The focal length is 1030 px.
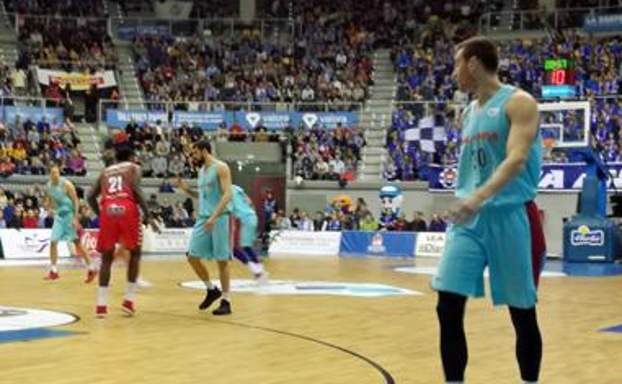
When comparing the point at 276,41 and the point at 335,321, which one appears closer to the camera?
the point at 335,321

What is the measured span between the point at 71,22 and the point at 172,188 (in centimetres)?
1275

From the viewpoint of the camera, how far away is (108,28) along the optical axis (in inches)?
1662

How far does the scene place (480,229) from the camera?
5.50 metres

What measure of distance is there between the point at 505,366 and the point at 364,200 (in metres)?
25.3

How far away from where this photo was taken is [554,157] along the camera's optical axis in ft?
90.3

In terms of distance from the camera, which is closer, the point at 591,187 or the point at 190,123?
the point at 591,187

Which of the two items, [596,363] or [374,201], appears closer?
[596,363]

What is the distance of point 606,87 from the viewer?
34787 mm

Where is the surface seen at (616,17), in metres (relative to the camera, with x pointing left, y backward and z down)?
(-11.23, -38.95, -6.45)

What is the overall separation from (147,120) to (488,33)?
14.1 m

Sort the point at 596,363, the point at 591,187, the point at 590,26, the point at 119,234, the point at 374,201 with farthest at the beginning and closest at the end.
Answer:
the point at 590,26, the point at 374,201, the point at 591,187, the point at 119,234, the point at 596,363

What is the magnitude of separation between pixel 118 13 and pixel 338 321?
1369 inches

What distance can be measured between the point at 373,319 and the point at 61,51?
30.5 m

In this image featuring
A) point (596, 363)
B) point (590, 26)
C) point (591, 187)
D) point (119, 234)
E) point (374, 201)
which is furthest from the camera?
point (590, 26)

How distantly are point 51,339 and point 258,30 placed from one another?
35.5 meters

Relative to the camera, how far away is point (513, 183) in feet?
18.1

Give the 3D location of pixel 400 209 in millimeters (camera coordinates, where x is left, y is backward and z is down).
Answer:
(-2797, -32579, 561)

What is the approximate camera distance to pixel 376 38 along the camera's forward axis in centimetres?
4265

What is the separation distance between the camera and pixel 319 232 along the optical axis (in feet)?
97.1

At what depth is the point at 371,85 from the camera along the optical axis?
3978 centimetres

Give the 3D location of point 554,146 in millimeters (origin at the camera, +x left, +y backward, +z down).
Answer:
(-5952, -25829, -1124)

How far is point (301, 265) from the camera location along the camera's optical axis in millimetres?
22634
